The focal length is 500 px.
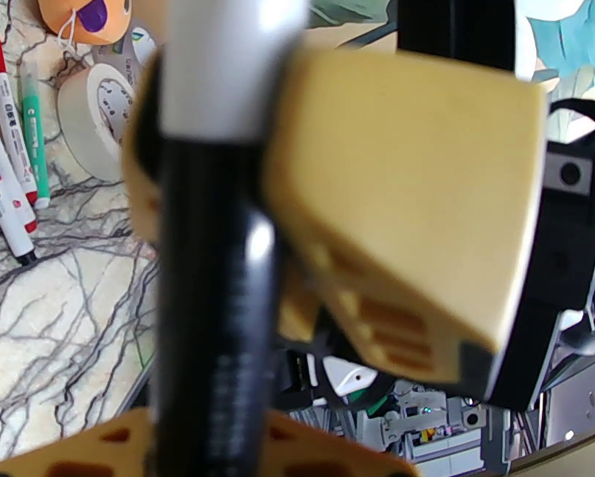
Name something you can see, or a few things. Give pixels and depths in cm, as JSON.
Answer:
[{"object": "tape roll", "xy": [93, 115], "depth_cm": 40.6}, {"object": "black barrel", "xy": [208, 299], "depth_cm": 5.0}]

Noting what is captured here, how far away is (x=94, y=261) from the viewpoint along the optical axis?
0.413 meters

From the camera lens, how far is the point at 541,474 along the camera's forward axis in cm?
271.0

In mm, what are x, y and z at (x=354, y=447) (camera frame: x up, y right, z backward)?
(-35, 11, -77)

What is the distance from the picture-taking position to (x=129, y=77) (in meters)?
0.500

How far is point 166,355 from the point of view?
52 mm

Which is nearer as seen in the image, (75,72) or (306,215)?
(306,215)

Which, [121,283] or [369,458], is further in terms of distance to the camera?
[121,283]

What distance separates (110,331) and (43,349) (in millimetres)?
92

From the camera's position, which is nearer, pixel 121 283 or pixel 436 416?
pixel 121 283

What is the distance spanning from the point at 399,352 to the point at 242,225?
37 millimetres

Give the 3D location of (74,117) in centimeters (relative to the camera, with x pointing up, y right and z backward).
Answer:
(10.8, -20.0, -40.3)

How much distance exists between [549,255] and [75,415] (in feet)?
1.135

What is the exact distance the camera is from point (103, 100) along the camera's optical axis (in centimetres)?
43.3

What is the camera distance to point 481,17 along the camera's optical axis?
0.128 metres

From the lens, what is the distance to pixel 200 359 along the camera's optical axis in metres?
0.052

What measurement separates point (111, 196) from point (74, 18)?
180 millimetres

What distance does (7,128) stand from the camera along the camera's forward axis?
12.44 inches
